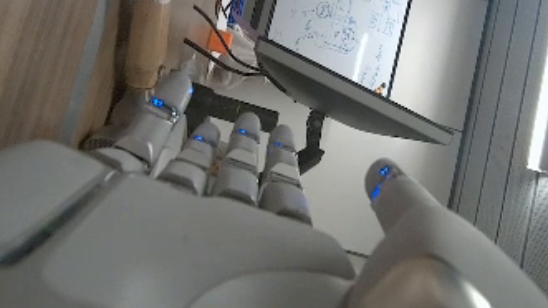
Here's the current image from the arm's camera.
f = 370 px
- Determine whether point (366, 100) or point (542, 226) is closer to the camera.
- point (366, 100)
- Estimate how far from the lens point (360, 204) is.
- 7.8 feet
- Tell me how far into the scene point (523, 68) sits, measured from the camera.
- 6.3 feet
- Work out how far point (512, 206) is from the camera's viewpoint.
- 6.1 feet
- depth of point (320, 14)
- 6.5 feet
